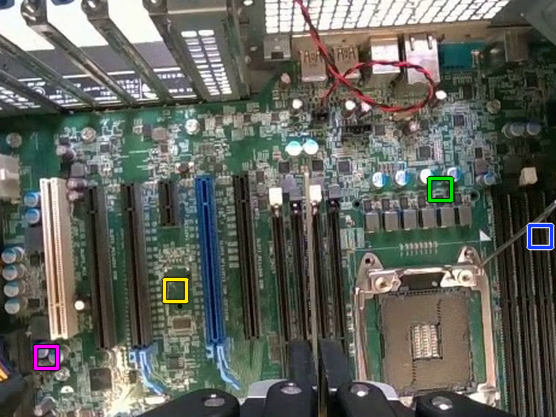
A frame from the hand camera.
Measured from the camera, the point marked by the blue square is 26cm away.
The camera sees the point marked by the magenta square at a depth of 26cm.
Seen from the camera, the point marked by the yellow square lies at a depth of 27cm.
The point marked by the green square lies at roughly 27cm from the camera.
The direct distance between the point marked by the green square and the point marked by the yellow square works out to 16cm.
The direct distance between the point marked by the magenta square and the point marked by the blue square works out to 28cm.
